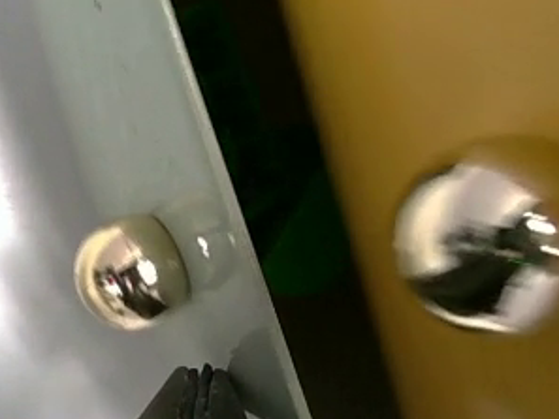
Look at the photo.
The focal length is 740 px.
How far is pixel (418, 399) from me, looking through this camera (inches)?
4.5in
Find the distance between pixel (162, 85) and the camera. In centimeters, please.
13.1cm
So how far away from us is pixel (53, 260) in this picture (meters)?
0.194m
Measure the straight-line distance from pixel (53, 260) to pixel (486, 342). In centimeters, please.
13.0cm
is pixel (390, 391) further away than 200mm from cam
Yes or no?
no
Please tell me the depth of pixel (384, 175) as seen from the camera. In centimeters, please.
10.3cm
